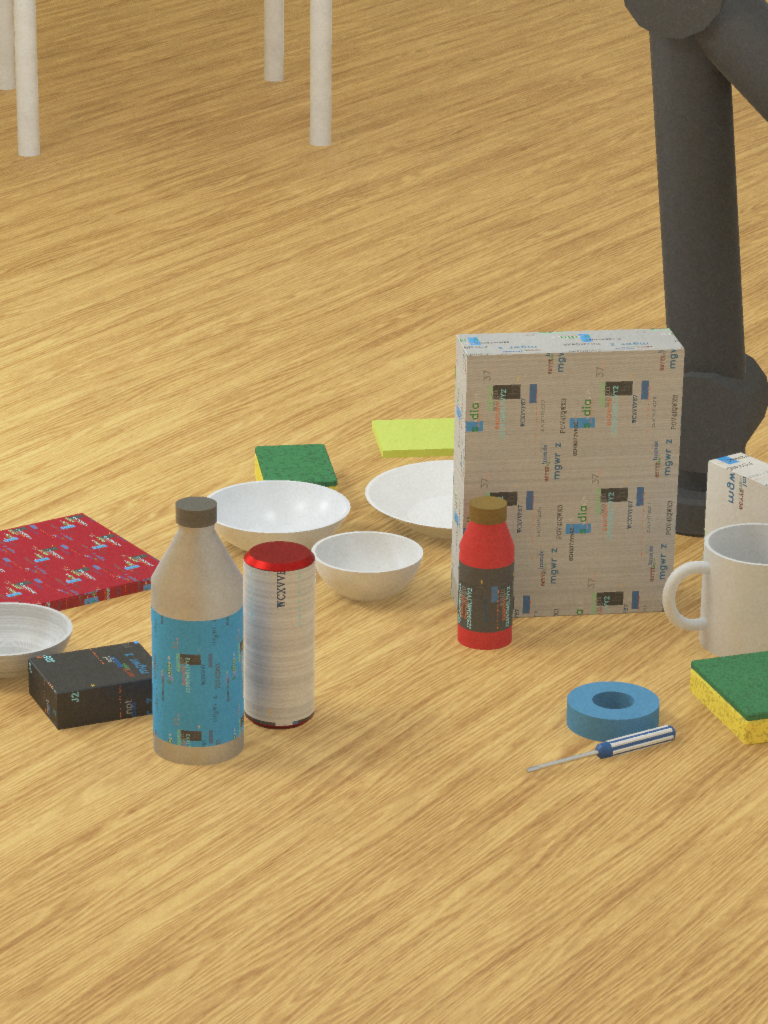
* **the bowl at pixel <367, 563> z-depth (m):** 2.54
* **the tile at pixel <414, 437> z-depth (m):** 2.85
* **the can at pixel <279, 635> z-depth (m):** 2.23
* **the bottle at pixel <197, 643> z-depth (m):** 2.17
* **the point at <630, 696> z-depth (m):** 2.28
* **the point at <177, 46> z-depth (m):** 4.49
* **the point at <366, 328> distance from viewpoint (m):** 3.20
